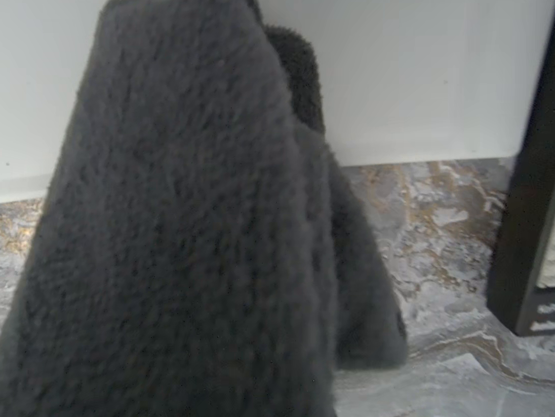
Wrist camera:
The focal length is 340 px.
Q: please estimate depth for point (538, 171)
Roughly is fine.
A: 15 centimeters.
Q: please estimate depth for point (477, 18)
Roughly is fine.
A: 13 centimeters.
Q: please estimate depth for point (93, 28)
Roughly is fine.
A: 11 centimeters.
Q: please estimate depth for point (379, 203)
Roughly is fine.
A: 16 centimeters.
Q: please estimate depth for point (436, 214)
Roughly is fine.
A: 17 centimeters.
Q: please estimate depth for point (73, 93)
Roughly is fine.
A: 12 centimeters.
